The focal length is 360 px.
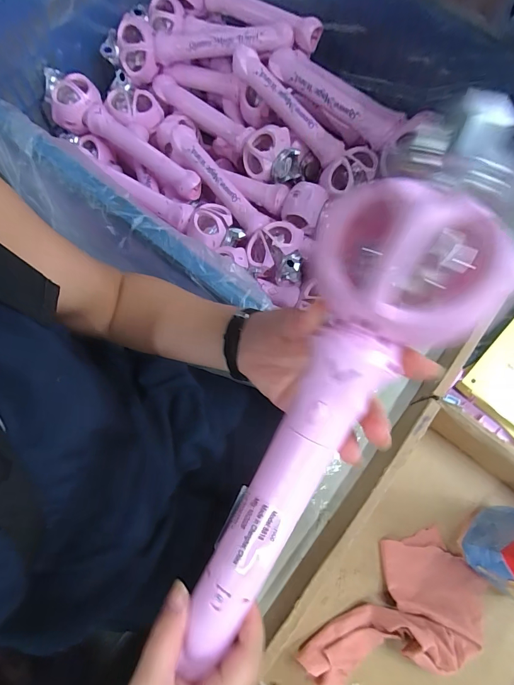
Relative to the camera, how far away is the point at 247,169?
0.74 m

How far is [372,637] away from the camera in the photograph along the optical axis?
1.081 feet

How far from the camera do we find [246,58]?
696mm

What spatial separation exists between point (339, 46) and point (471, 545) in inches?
34.45

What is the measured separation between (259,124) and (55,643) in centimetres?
89.6

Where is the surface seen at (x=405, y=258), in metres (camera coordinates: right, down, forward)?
(0.070, -0.037, 0.186)

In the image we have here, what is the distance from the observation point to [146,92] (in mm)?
759

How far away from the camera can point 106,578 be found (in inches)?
13.87

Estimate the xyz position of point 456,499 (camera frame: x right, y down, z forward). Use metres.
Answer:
(0.222, 0.185, 0.404)

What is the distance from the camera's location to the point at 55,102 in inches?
27.13

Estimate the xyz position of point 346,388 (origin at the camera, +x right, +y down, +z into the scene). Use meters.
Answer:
(0.046, 0.028, 0.194)

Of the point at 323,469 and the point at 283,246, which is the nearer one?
the point at 323,469

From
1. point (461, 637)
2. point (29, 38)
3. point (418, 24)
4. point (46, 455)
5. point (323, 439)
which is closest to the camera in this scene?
point (323, 439)

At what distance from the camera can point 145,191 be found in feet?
2.23

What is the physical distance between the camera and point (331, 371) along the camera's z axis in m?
0.19

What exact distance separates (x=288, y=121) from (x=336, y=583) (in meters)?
0.76

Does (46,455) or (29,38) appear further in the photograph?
(29,38)

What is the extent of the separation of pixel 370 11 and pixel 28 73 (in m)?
0.62

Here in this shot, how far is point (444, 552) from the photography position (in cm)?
37.6

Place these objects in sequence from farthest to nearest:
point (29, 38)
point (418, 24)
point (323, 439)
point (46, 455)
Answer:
point (418, 24) > point (29, 38) > point (46, 455) > point (323, 439)

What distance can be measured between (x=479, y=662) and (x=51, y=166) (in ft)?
2.54

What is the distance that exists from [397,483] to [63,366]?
0.37 meters

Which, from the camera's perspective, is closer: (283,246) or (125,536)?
(125,536)
